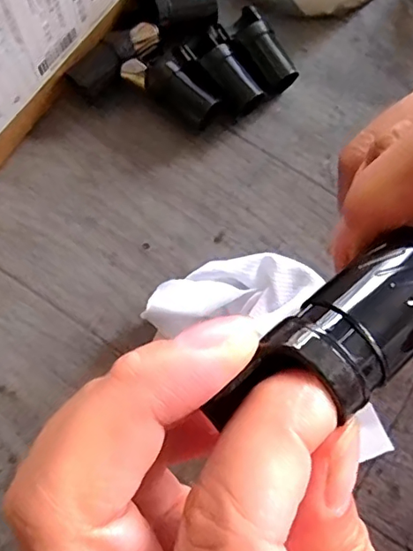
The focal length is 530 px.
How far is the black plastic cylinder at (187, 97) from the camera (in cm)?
27.7
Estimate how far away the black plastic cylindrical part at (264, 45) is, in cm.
28.0
